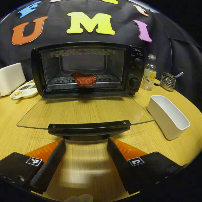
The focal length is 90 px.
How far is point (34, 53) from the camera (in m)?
0.184
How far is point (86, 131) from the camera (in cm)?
13.5
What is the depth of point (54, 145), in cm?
11.8
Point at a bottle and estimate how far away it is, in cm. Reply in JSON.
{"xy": [149, 73], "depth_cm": 29.7}
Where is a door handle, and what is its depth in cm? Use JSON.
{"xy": [89, 127], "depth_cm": 13.3}
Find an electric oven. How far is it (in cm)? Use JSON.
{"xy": [89, 68], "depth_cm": 43.8}
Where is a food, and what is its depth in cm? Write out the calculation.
Pixel: (84, 79)
Endpoints: (74, 79), (95, 83)
Size in the image = sqrt((95 - 74)**2 + (83 - 79)**2) = 21 px
Actual size ~ 6.4 cm
Depth = focal length * actual size / size in the image = 90 * 6.4 / 21 = 27.4 cm
